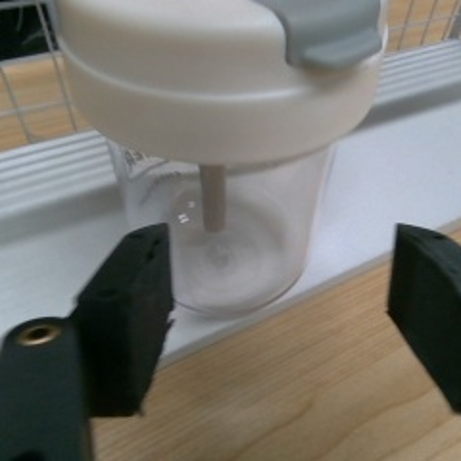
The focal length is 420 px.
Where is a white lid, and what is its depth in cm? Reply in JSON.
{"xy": [187, 87], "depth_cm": 8.1}
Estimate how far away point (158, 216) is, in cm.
12.6
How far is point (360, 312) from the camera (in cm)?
18.8
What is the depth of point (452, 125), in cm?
25.9
